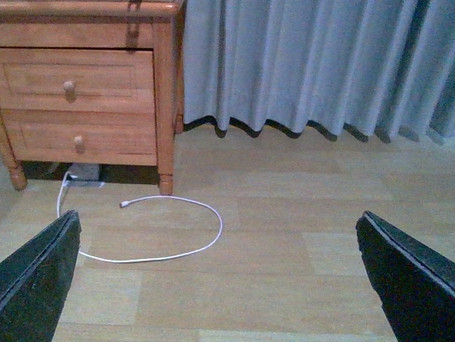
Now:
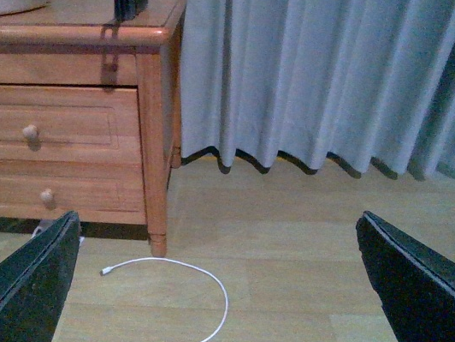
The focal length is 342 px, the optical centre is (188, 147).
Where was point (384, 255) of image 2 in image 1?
on the gripper
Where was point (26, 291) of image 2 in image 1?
on the gripper
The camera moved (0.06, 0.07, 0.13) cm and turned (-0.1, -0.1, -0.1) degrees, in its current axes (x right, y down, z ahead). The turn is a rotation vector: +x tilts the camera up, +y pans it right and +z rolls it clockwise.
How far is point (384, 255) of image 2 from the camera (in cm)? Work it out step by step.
In image 1: it moves with the camera, so can't triangulate
Depth by eye ≈ 8.8 cm
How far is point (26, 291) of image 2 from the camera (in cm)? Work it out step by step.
In image 1: it moves with the camera, so can't triangulate
Depth by eye ≈ 7.4 cm
